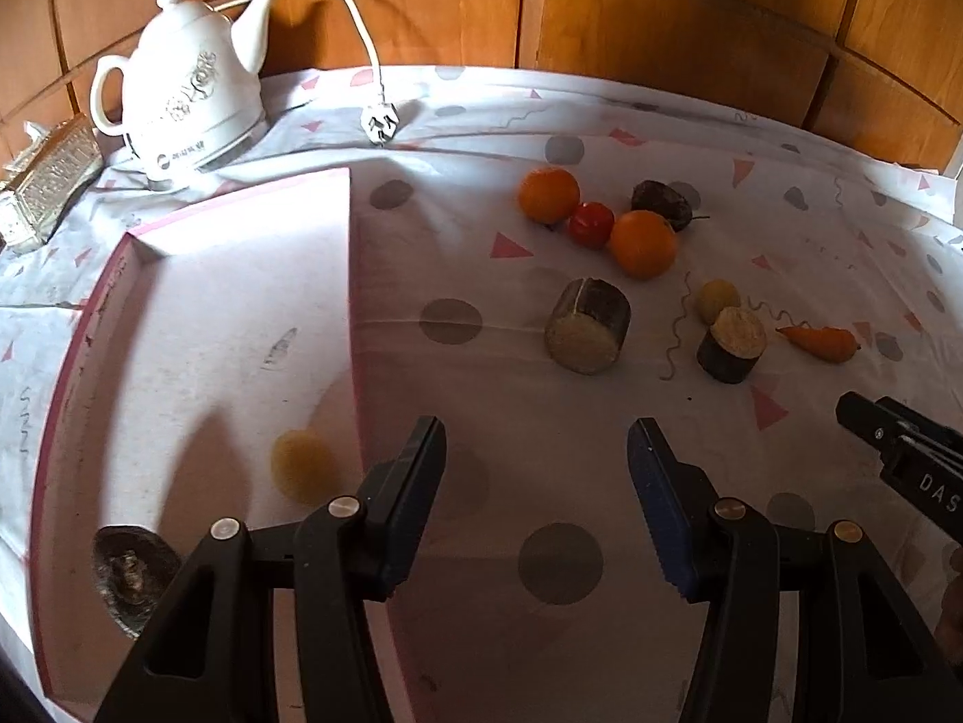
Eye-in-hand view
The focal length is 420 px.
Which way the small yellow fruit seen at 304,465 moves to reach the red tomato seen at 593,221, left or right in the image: right.
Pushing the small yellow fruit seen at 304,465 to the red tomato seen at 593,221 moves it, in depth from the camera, farther
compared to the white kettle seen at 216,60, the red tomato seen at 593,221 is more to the right in this shot.
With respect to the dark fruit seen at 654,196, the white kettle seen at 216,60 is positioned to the left in the frame.
